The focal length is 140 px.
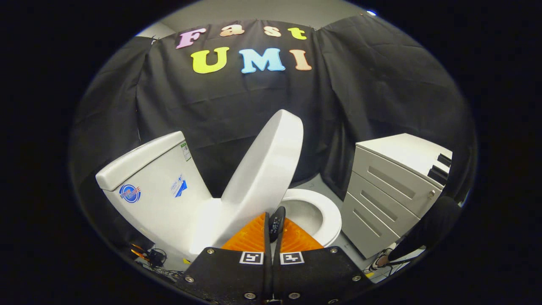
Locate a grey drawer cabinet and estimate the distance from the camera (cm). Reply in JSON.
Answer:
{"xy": [389, 191], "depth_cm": 30.3}

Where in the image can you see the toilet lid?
(265,170)

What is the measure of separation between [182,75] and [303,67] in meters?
1.017

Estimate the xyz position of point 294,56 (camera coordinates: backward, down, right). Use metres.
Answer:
(-0.891, -1.035, 0.173)

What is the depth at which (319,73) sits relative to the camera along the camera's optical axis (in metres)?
0.976

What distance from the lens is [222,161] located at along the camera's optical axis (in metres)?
0.960

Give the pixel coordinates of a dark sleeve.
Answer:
(427, 229)

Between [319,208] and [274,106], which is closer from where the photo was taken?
[319,208]

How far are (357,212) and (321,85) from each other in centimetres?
113.0

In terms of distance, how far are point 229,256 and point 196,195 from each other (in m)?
0.365

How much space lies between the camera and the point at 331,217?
0.340 metres

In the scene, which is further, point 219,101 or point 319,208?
point 219,101

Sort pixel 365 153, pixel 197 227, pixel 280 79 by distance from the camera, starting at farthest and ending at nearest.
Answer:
pixel 280 79 > pixel 365 153 > pixel 197 227

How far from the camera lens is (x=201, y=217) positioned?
0.340 meters

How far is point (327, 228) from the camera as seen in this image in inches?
12.14

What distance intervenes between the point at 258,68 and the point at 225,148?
0.761 m

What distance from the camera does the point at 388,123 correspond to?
67.4 cm

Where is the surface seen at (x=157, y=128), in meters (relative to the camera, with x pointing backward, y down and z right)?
(-0.740, -0.252, -0.876)

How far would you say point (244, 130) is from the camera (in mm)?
950

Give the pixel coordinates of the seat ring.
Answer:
[328,216]

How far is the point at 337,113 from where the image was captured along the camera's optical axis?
39.75 inches

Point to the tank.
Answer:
(148, 186)
